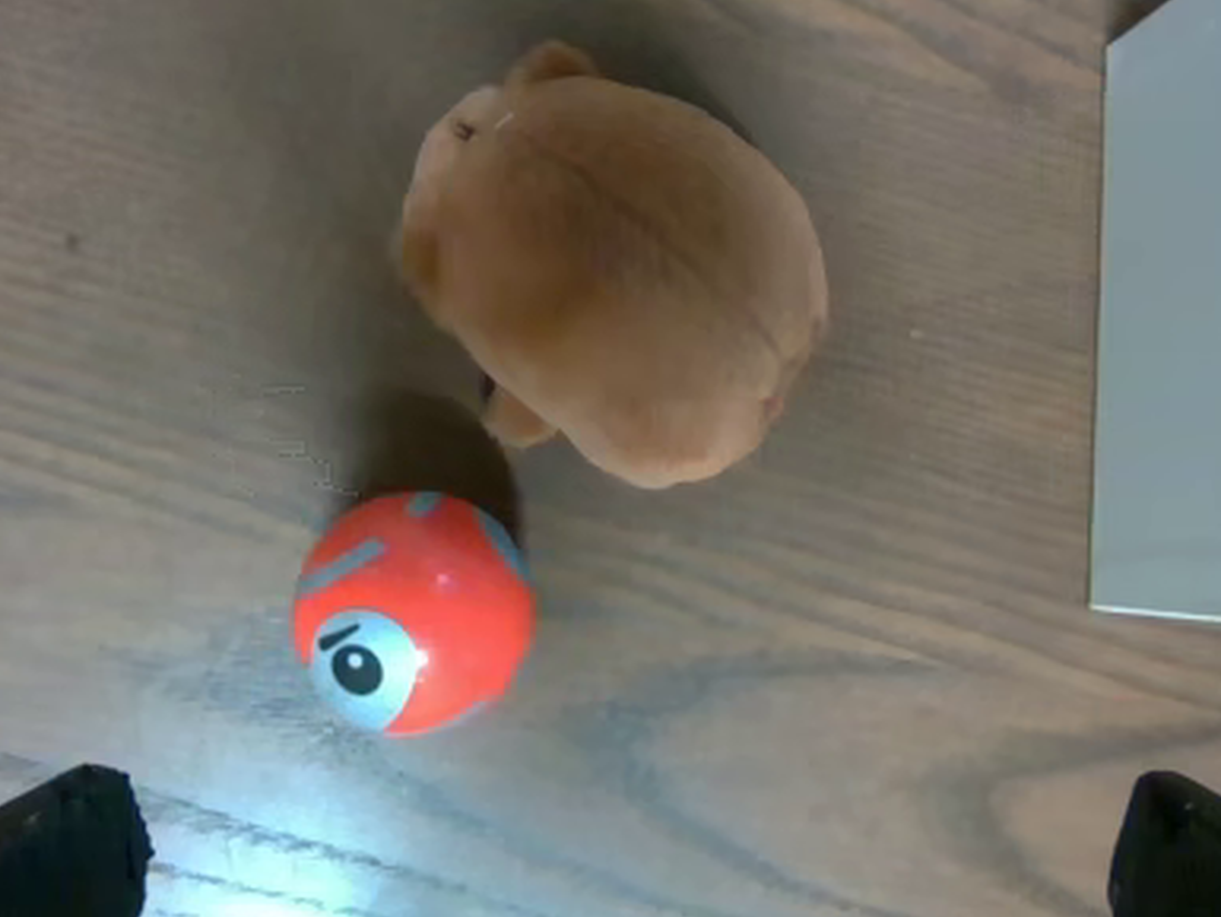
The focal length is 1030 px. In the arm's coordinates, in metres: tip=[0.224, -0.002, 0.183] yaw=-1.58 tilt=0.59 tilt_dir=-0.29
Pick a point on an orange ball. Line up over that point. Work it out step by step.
Orange ball: pixel (410, 623)
Where the gripper would land: (488, 674)
Offset right in the picture ≈ -0.018 m
Offset up in the picture ≈ 0.012 m
Picture right, in the arm's axes = (cos(yaw), sin(yaw)) = (cos(-1.58), sin(-1.58)) = (-0.009, -1.000)
Picture up, in the arm's axes = (-sin(yaw), cos(yaw)) = (1.000, -0.009)
Move = offset right × picture right + offset up × picture up = -0.018 × (-0.009, -1.000) + 0.012 × (1.000, -0.009) = (0.012, 0.018) m
New position = tip + move = (0.224, -0.002) + (0.012, 0.018) = (0.236, 0.016) m
Distance to move = √(0.012² + 0.018²) = 0.022 m
Lined up before the move (within 0.02 m)? 0.022 ≥ 0.02, so no
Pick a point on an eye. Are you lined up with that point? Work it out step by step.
Eye: pixel (363, 664)
Where the gripper would land: (488, 674)
Offset right in the picture ≈ -0.028 m
Offset up in the picture ≈ 0.002 m
Picture right, in the arm's axes = (cos(yaw), sin(yaw)) = (cos(-1.58), sin(-1.58)) = (-0.009, -1.000)
Picture up, in the arm's axes = (-sin(yaw), cos(yaw)) = (1.000, -0.009)
Move = offset right × picture right + offset up × picture up = -0.028 × (-0.009, -1.000) + 0.002 × (1.000, -0.009) = (0.002, 0.028) m
New position = tip + move = (0.224, -0.002) + (0.002, 0.028) = (0.226, 0.026) m
Distance to move = √(0.002² + 0.028²) = 0.028 m
Lined up (within 0.02 m)? 0.028 ≥ 0.02, so no
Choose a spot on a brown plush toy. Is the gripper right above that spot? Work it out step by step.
Brown plush toy: pixel (610, 239)
Where the gripper would land: (488, 674)
Offset right in the picture ≈ 0.021 m
Offset up in the picture ≈ 0.095 m
Picture right, in the arm's axes = (cos(yaw), sin(yaw)) = (cos(-1.58), sin(-1.58)) = (-0.009, -1.000)
Picture up, in the arm's axes = (-sin(yaw), cos(yaw)) = (1.000, -0.009)
Move = offset right × picture right + offset up × picture up = 0.021 × (-0.009, -1.000) + 0.095 × (1.000, -0.009) = (0.095, -0.022) m
New position = tip + move = (0.224, -0.002) + (0.095, -0.022) = (0.319, -0.024) m
Distance to move = √(0.095² + (-0.022)²) = 0.098 m
Lined up (within 0.02 m)? 0.098 ≥ 0.02, so no
